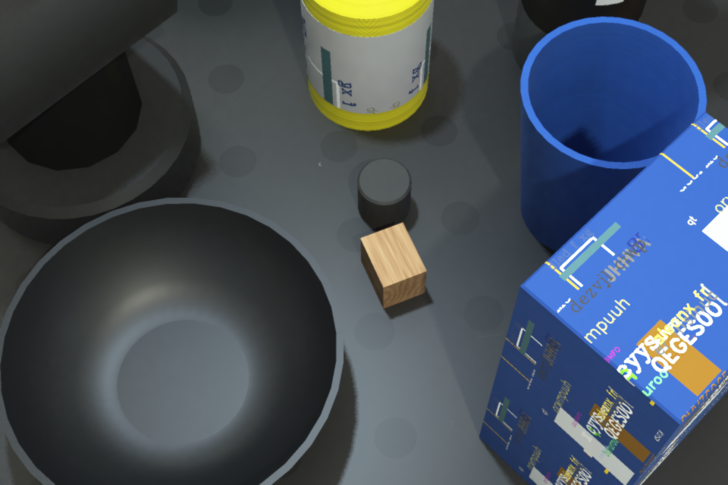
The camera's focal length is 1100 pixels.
How far does the camera sit from the block at pixel (393, 265)? A rough figure will do. Reply in plain English. -> Somewhere near 491 mm.
What's the length of the vector from the block at pixel (393, 265) to the point at (542, 5)? A rough figure will do. Reply in plain English. -> That's roughly 142 mm.
What's the camera depth reading for the bowl at pixel (170, 350)? A rough figure will do. Reply in plain English. -> Depth: 494 mm.
